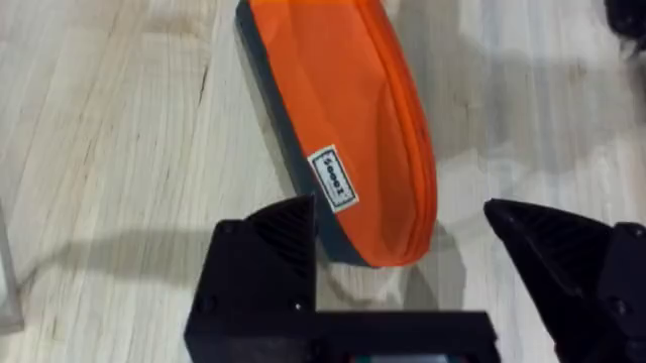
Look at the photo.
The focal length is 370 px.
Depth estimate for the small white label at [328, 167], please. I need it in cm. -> Close to 21.8cm.
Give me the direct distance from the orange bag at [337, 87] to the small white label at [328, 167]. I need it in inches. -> That's roughly 1.8in.
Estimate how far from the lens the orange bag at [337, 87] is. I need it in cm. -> I'd estimate 20.6cm.
